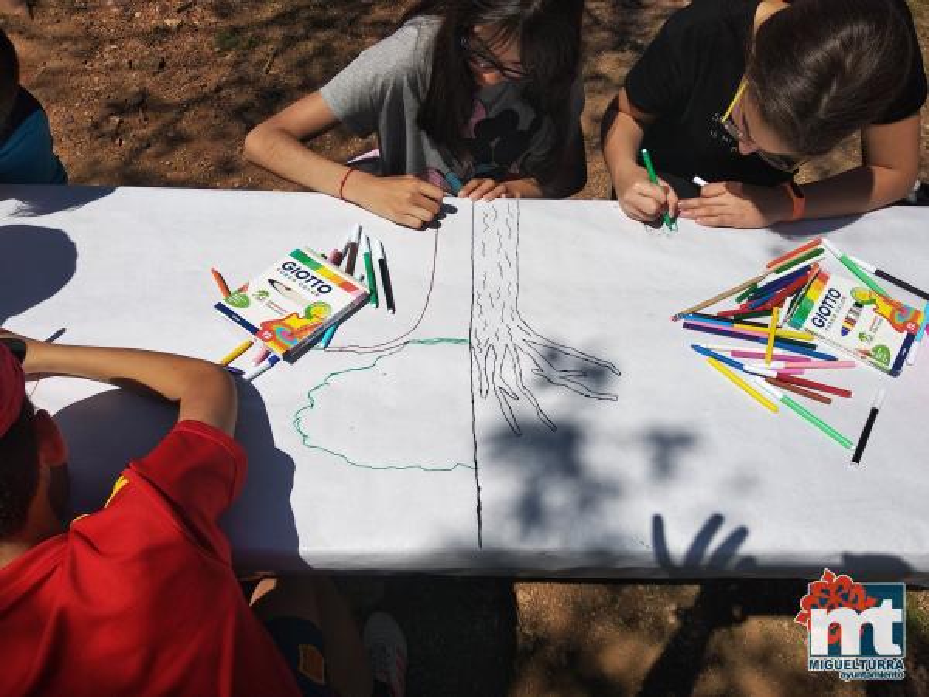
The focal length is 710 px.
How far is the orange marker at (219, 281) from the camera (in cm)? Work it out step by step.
Opposite edges: (212, 267), (228, 297)
Real size parallel to the image plane: about 7.5 cm
Size in the image = sqrt((228 - 212)^2 + (297 - 267)^2) = 34 px
Distance from the camera = focal length * real size / size in the image = 710 * 7.5 / 34 = 156.6 cm
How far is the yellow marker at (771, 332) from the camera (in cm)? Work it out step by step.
Opposite edges: (776, 306), (766, 363)
Real size parallel to the image plane: about 12.7 cm
Size in the image = sqrt((776 - 766)^2 + (363 - 306)^2) = 58 px
Distance from the camera = focal length * real size / size in the image = 710 * 12.7 / 58 = 155.5 cm
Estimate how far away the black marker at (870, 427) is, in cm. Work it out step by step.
Opposite edges: (882, 389), (854, 464)
Real size parallel to the image plane: about 16.3 cm
Size in the image = sqrt((882 - 854)^2 + (464 - 389)^2) = 80 px
Distance from the camera = focal length * real size / size in the image = 710 * 16.3 / 80 = 144.7 cm
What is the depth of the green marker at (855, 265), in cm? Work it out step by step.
Opposite edges: (822, 239), (890, 298)
Real size parallel to the image plane: about 21.6 cm
Size in the image = sqrt((890 - 822)^2 + (298 - 239)^2) = 90 px
Distance from the camera = focal length * real size / size in the image = 710 * 21.6 / 90 = 170.4 cm
